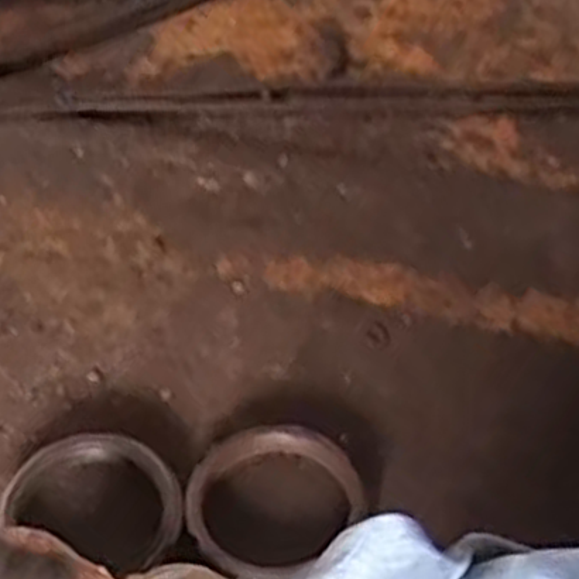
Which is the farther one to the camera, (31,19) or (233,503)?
(31,19)

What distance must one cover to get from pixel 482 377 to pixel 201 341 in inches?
10.74

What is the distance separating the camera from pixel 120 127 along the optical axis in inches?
50.62

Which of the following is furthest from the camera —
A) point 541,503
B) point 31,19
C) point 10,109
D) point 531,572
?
point 31,19

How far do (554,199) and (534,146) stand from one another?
0.111 m

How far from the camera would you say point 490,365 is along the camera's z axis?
1033 mm

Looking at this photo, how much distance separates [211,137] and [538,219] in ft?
1.273

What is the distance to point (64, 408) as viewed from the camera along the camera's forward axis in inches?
39.62

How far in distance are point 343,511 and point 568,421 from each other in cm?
23.7

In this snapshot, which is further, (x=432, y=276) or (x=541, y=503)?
(x=432, y=276)

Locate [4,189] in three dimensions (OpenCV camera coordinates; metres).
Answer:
(-0.328, -0.115, 1.215)

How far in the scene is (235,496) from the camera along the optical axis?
36.72 inches

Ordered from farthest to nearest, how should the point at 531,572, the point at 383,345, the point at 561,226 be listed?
1. the point at 561,226
2. the point at 383,345
3. the point at 531,572

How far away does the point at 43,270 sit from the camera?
1126 millimetres

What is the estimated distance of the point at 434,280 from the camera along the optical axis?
1.124 metres

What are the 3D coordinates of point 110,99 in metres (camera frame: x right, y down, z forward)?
(-0.227, -0.241, 1.352)

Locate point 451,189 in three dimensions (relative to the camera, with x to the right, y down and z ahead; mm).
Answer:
(178, -110, 1214)

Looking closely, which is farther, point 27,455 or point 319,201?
point 319,201

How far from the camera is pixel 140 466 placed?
93.3 cm

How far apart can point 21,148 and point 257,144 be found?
0.282m

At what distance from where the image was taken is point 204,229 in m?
1.181

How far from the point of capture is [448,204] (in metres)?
1.195

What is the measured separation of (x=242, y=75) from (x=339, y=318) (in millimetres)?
454
